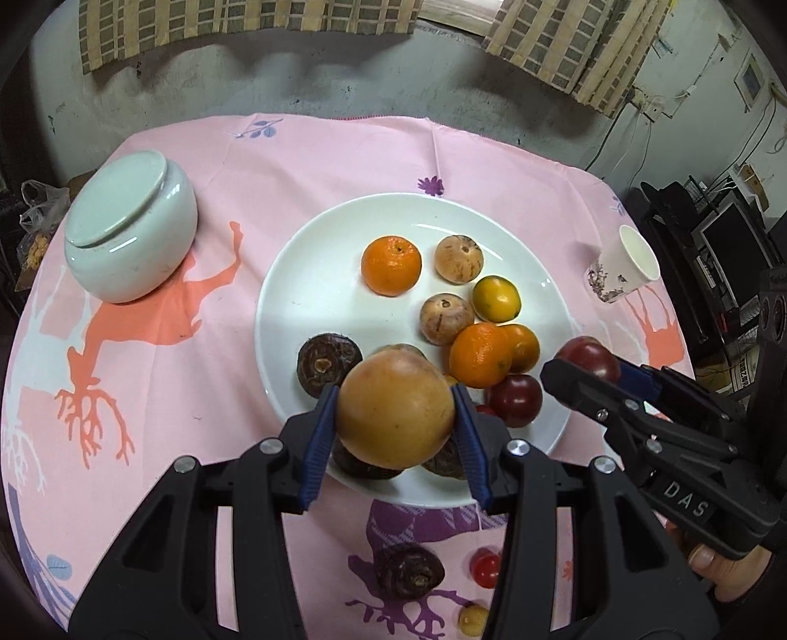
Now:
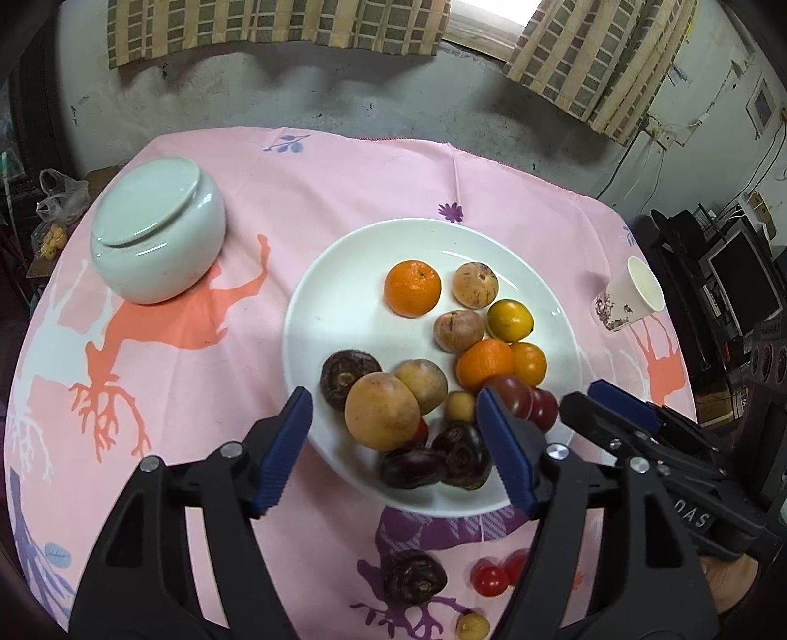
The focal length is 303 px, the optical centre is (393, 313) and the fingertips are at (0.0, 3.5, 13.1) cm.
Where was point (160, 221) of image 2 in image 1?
[128, 216]
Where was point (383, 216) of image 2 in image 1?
[359, 193]
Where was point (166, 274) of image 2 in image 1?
[139, 270]
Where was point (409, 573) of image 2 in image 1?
[403, 568]
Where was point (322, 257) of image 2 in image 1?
[295, 238]
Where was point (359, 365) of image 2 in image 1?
[336, 349]
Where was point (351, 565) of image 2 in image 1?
[342, 561]
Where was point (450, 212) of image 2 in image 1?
[430, 186]
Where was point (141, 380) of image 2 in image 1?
[121, 381]
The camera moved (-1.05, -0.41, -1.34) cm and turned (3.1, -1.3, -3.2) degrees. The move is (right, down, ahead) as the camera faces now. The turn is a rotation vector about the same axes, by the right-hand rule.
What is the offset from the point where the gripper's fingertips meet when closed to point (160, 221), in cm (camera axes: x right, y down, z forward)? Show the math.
Match in image 1: (128, 216)
Lens distortion: too large to triangulate
Depth ≈ 16.2 cm
Right of the camera ≈ -16.7 cm
Down from the camera ≈ -6.6 cm
Offset = (right, down, depth) - fingertips = (-16.7, -6.6, 16.2) - (0.0, 3.5, 13.1) = (-16.7, -10.1, 3.1) cm
Between the fingers? no
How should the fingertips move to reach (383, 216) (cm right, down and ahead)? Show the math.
Match in image 1: (359, 193)
Lens distortion: too large to triangulate
Depth ≈ 30.0 cm
Right of the camera ≈ -1.0 cm
Down from the camera ≈ -9.9 cm
Offset = (right, down, depth) - fingertips = (-1.0, -9.9, 30.0) - (0.0, 3.5, 13.1) = (-1.0, -13.4, 16.9) cm
Between the fingers? no
